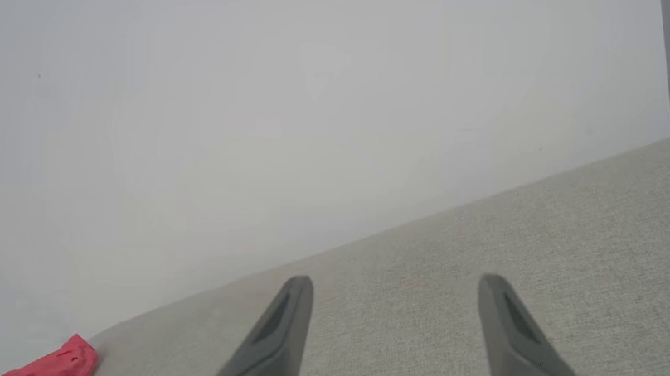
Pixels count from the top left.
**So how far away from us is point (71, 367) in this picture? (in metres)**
The distance from the camera to point (71, 367) is 0.524 m.

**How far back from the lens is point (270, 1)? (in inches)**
From the viewpoint of this photo, point (270, 1) is 21.5 in away.

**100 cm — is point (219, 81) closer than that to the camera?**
yes

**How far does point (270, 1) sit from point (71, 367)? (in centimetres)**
Point (71, 367) and point (270, 1) are 51.8 cm apart.

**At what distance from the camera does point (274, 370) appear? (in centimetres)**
Point (274, 370) has a depth from the camera of 8.7 cm.

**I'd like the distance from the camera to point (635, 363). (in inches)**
The z-distance from the camera to point (635, 363) is 7.9 in.

